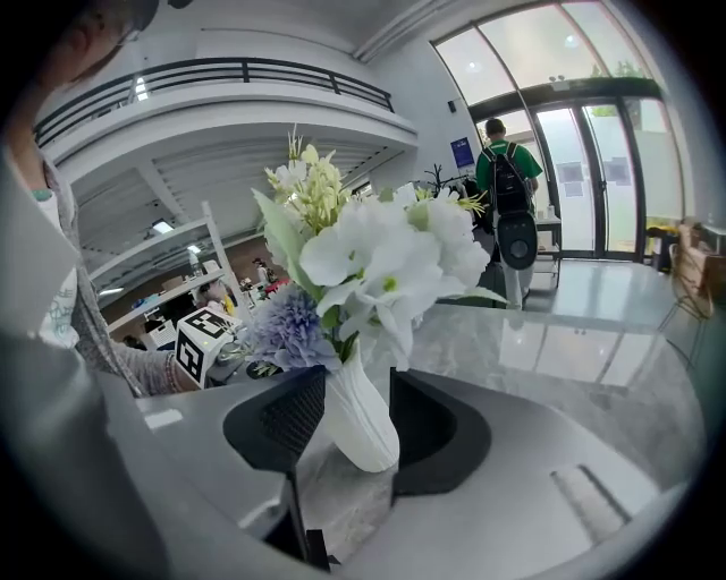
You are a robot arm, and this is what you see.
**Question:** Could you estimate how far the spot at pixel (374, 146) is from the camera?
1) 20.0ft
2) 9.1ft
3) 96.9ft
4) 44.0ft
**Answer:** 2

**Question:** I need the actual distance from the spot at pixel (353, 150) to the spot at pixel (440, 136), not the on-screen one.
1) 5.1ft
2) 0.6ft
3) 1.2ft
4) 2.4ft
**Answer:** 1

**Question:** i need the depth for the spot at pixel (438, 160)
1) 13.6ft
2) 4.6ft
3) 7.9ft
**Answer:** 3

**Question:** depth of the spot at pixel (353, 150)
1) 2.4ft
2) 17.0ft
3) 4.6ft
4) 8.8ft
**Answer:** 4

**Question:** How much distance separates the camera from the spot at pixel (452, 170)?
1) 3.7ft
2) 33.2ft
3) 16.0ft
4) 7.7ft
**Answer:** 4

**Question:** How far off is the spot at pixel (505, 338) from whoever took this picture?
1) 2.1ft
2) 3.9ft
3) 1.2ft
**Answer:** 3

**Question:** Q: distance between the spot at pixel (438, 160) and the spot at pixel (374, 146)?
1) 2.6ft
2) 10.0ft
3) 4.1ft
4) 6.4ft
**Answer:** 3

**Question:** Range to the spot at pixel (440, 136)?
1) 12.4ft
2) 4.1ft
3) 2.3ft
4) 7.1ft
**Answer:** 4

